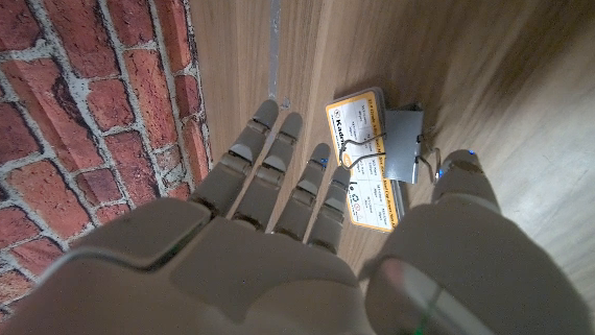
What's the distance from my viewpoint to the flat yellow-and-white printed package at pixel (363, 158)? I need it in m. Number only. 0.221
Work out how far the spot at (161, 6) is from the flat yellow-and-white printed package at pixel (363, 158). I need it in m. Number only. 0.434
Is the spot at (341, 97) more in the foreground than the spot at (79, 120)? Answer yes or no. yes
